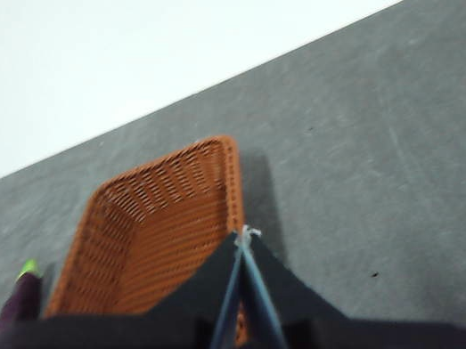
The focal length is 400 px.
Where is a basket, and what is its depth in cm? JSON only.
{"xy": [155, 235], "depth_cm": 45.8}
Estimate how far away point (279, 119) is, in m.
0.57
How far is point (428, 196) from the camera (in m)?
0.36
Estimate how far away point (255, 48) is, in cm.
73.8
